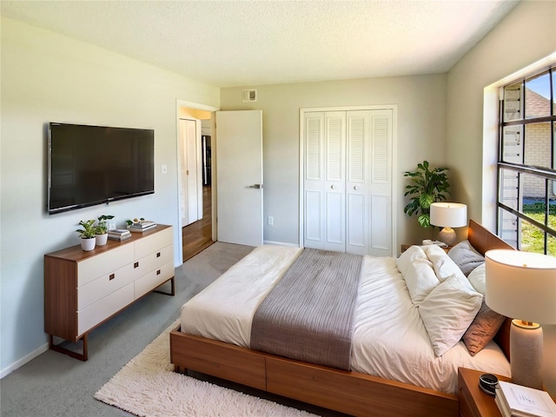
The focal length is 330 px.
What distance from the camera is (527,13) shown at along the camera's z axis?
6.63ft

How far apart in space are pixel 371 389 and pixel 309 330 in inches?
16.8

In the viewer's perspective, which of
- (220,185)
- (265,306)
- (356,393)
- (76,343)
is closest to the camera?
(356,393)

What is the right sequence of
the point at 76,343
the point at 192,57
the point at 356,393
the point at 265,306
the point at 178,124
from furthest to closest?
the point at 178,124
the point at 192,57
the point at 76,343
the point at 265,306
the point at 356,393

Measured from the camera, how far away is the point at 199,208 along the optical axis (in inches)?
276

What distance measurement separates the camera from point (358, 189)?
4.56 metres

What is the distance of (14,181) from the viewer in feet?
7.47

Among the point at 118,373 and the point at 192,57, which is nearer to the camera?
the point at 118,373

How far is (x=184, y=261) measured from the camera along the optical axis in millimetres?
4449

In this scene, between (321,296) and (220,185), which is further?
(220,185)

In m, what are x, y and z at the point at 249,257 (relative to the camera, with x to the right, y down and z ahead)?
(-0.26, 0.45, 3.01)

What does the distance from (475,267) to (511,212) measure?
673mm

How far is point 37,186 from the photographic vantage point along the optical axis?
2.43 m

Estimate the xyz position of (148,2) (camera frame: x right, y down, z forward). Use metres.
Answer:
(-0.84, -1.35, 2.13)

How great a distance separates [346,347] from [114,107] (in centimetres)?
294

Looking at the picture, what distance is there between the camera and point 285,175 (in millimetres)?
4891

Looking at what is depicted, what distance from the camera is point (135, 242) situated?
9.47ft

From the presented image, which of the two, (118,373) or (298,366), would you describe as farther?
(118,373)

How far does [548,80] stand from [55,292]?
3.63m

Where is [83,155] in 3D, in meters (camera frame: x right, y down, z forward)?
(-1.62, -0.44, 2.72)

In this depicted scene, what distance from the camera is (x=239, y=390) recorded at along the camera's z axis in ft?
6.80

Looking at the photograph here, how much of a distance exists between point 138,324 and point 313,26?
2.88 meters

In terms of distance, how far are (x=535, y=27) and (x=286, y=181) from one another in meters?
3.36
